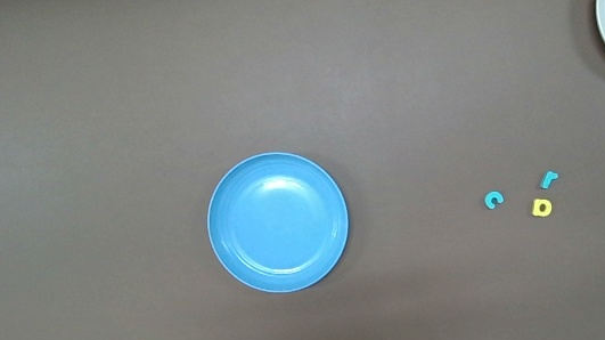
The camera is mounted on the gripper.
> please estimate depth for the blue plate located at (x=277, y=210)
Roughly 0.636 metres.
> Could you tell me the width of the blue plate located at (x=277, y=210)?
Something like 0.199 metres.
